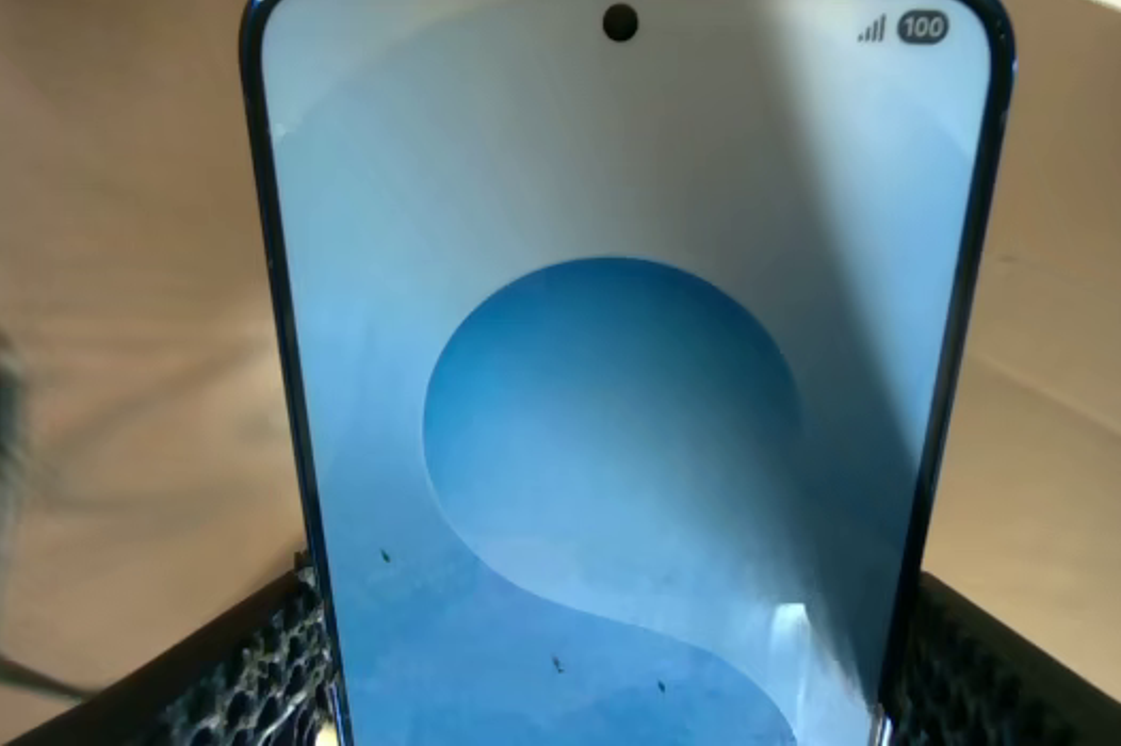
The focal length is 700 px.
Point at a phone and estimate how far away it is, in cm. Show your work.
Location: (625, 190)
Edges: (284, 362), (957, 362)
Apparent span = 957 − 284 = 673 px
Physical span ≈ 7.6 cm
Depth = focal length × physical span / apparent span = 700 × 7.6 / 673 = 7.9 cm
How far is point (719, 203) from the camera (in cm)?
7.2
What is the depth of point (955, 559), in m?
0.848
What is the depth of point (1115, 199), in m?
0.767
